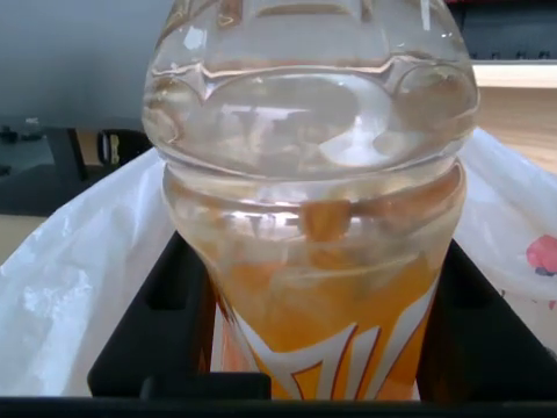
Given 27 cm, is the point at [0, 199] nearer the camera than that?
no

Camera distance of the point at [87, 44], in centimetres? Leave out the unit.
49

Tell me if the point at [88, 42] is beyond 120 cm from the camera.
no

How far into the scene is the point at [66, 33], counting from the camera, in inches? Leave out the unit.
19

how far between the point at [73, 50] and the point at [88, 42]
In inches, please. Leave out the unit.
1

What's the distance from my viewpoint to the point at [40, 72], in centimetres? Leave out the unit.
51

